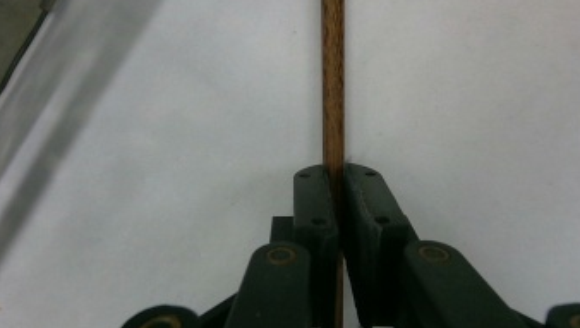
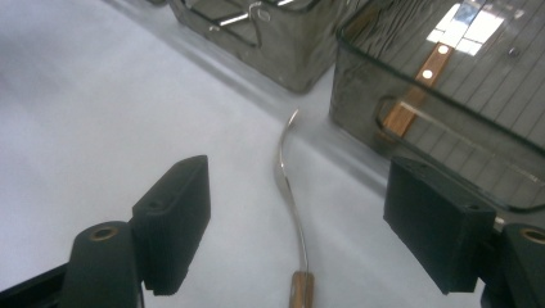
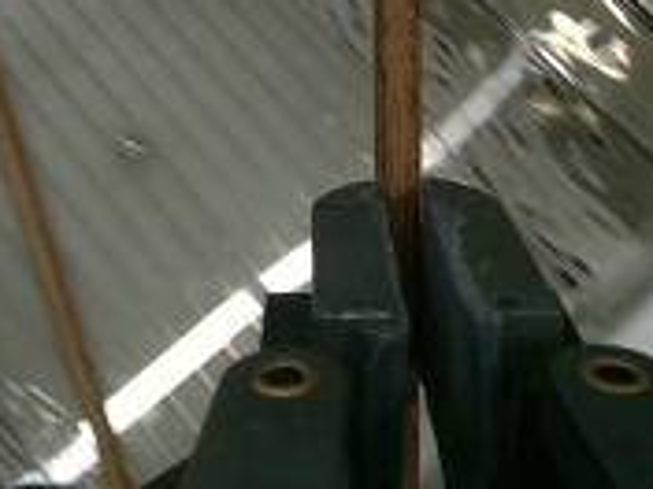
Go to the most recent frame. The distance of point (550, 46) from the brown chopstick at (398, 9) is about 19.2 cm.
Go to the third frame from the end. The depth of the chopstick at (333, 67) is 10.9 cm.
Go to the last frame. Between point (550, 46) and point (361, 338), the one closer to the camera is point (361, 338).
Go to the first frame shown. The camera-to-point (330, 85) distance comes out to 10.9 cm.
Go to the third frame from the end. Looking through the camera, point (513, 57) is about 10.8 cm away.
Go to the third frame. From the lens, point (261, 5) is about 26.8 cm away.
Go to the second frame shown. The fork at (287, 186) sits 18.8 cm from the camera.
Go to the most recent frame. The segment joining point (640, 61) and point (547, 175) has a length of 5.4 cm.
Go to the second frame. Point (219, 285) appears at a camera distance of 16.7 cm.
